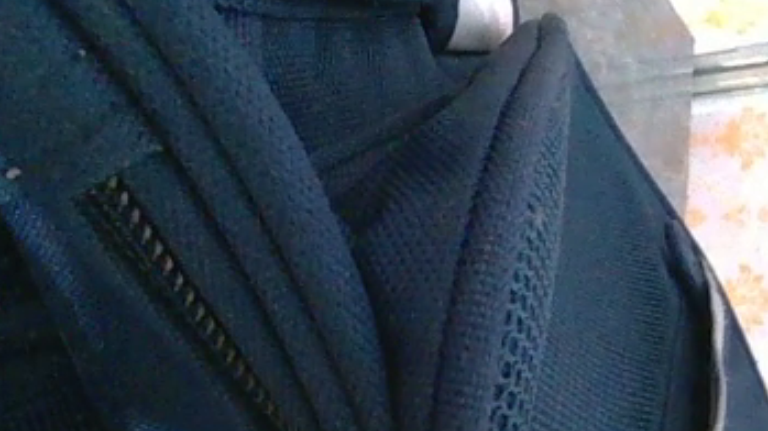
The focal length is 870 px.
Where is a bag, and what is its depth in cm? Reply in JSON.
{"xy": [185, 201], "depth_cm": 8.4}
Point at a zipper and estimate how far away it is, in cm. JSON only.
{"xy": [111, 201], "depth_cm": 8.5}
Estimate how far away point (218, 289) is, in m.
0.08
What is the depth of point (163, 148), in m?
0.08
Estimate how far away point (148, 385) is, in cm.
9.7
